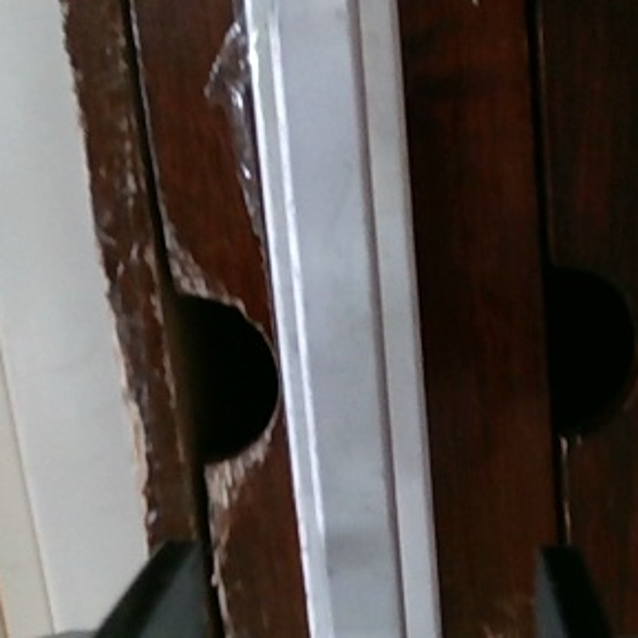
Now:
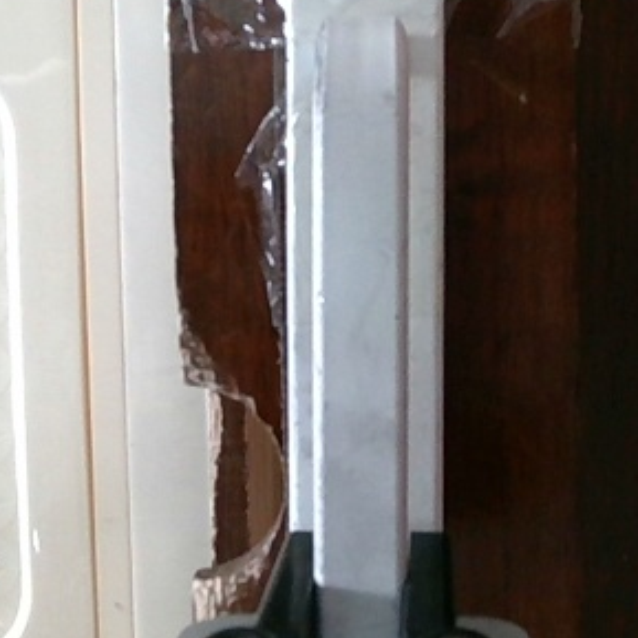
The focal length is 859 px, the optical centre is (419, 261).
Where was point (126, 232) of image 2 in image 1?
out of view
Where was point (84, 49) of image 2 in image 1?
out of view
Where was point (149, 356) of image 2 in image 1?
[37, 350]
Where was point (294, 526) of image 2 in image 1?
on the gripper
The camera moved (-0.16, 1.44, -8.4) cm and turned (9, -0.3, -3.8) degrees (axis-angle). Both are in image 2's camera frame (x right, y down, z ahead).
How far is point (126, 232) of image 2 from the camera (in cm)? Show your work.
Same point in image 1: out of view, so can't triangulate
Depth ≈ 27.1 cm
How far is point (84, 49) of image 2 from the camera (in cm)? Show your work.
Same point in image 1: out of view, so can't triangulate
Depth ≈ 26.7 cm
